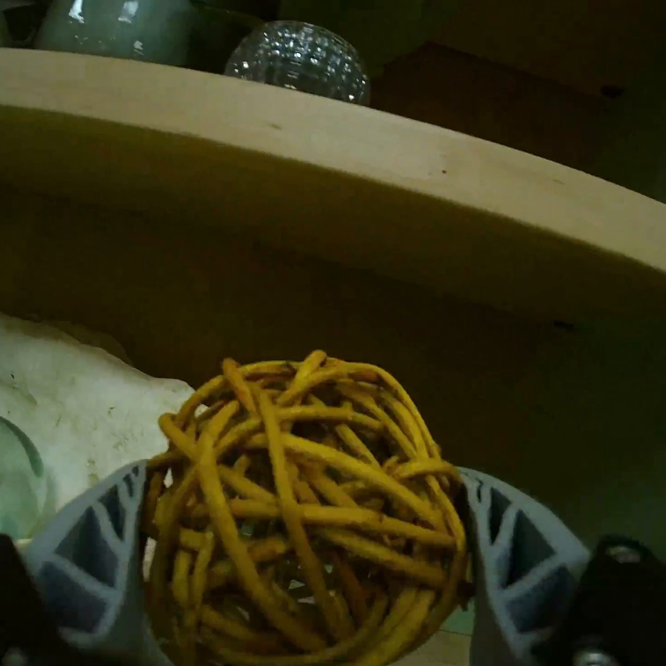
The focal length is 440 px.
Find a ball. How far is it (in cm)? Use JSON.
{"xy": [303, 524], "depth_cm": 8.2}
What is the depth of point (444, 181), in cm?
17.2
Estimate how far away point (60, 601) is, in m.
0.07
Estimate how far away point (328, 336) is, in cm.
44.7
